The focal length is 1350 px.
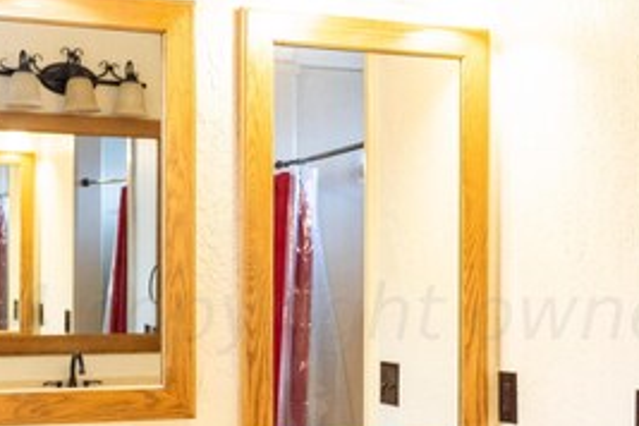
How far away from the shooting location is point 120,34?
294cm

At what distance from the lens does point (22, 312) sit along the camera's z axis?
2814 mm

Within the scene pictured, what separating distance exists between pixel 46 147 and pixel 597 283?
120 centimetres

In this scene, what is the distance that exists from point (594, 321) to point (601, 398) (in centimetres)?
17

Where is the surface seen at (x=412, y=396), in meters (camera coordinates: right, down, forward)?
(0.22, 0.43, 3.16)

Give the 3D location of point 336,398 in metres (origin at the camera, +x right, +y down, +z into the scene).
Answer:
(0.04, 0.43, 3.08)

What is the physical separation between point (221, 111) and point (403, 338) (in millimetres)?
677

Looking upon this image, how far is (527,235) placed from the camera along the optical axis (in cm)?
314

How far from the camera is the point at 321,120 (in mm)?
3094

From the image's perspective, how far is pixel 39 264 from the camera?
111 inches

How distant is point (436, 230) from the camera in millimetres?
3204

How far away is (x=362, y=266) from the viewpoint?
3.12 meters

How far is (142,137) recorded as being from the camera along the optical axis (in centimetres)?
295

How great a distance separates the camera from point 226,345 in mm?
2990

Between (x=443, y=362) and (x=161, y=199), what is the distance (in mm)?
784

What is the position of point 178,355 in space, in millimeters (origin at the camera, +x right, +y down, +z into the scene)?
(-305, 309, 2926)

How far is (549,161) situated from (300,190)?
57 cm

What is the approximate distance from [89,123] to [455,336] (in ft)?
3.25
